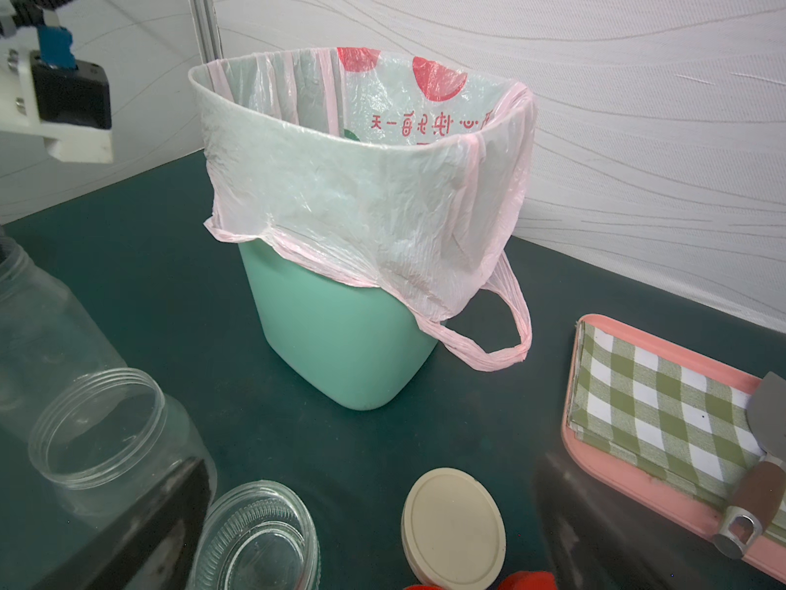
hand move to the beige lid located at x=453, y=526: right 2.7 inches / down 7.5 inches / forward 3.8 inches
